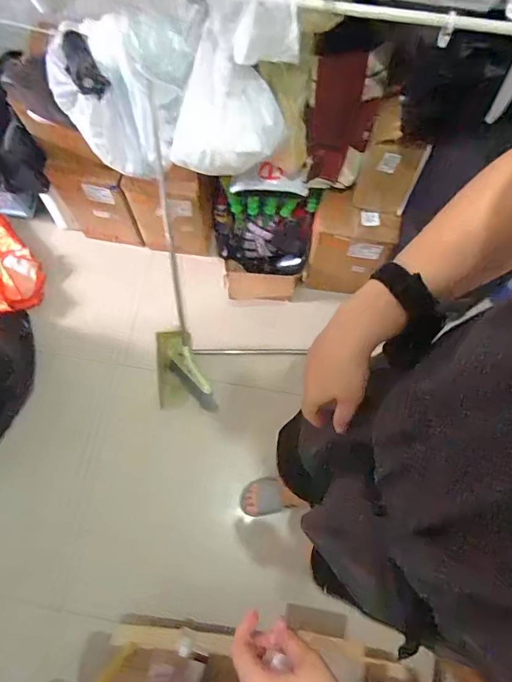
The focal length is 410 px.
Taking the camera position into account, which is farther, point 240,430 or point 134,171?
point 240,430

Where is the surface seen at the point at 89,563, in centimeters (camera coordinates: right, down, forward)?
(-54.7, 73.3, 125.1)

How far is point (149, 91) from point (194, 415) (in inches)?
36.03

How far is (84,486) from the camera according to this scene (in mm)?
1285

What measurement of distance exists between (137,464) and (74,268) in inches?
34.52

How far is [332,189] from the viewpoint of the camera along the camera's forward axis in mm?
1322

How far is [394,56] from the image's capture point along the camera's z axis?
38.92 inches

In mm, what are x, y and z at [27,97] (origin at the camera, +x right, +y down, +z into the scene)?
(-579, -605, 1084)

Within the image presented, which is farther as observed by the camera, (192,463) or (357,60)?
(192,463)

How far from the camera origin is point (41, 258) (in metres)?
1.653

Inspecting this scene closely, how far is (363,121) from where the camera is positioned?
1.141 metres

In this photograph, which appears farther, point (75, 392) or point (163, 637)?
point (75, 392)

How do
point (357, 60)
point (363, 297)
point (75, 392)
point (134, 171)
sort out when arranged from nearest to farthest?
point (363, 297) → point (357, 60) → point (134, 171) → point (75, 392)

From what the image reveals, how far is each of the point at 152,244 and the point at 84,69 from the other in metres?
0.750

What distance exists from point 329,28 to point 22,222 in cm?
136.9

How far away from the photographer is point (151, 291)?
6.006ft

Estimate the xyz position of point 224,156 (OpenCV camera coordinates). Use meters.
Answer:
(-0.076, -0.426, 1.011)

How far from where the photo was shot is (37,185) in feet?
4.986

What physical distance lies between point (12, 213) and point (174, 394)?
1052 millimetres

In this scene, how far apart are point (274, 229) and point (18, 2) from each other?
0.918 m

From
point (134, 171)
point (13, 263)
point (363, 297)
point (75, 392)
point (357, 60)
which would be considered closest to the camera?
point (363, 297)

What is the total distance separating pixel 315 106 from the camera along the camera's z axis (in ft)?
3.646

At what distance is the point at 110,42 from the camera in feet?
3.200
